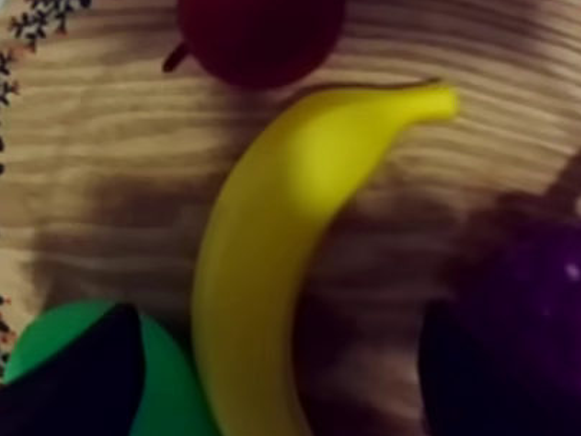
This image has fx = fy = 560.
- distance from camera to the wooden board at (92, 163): 18.6 centimeters
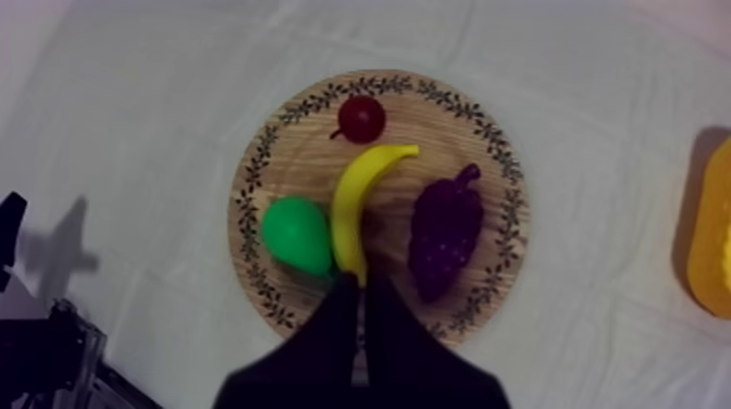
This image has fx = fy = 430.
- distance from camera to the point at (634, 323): 37.4 centimeters
